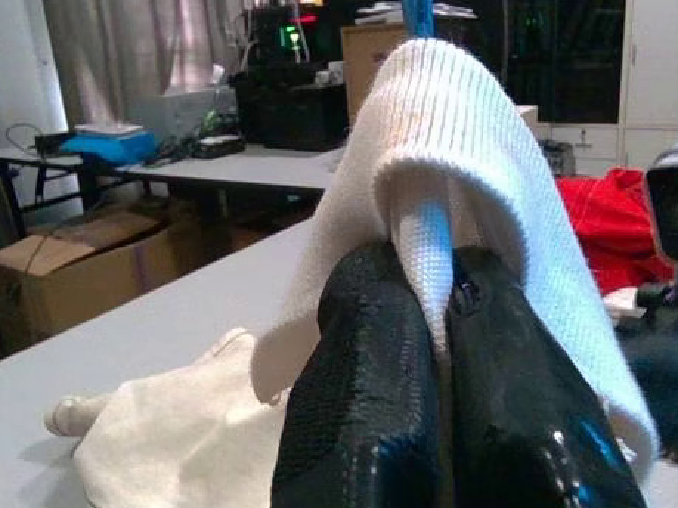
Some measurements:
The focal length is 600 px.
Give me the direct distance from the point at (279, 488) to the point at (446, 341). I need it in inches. 1.0 inches.
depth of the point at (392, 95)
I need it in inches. 3.5 inches.
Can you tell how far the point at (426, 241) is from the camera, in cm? 8.1 centimetres.
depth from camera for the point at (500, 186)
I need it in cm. 8.2 centimetres.
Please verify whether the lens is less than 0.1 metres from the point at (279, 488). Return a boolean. True
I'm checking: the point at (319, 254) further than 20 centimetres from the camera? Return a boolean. False
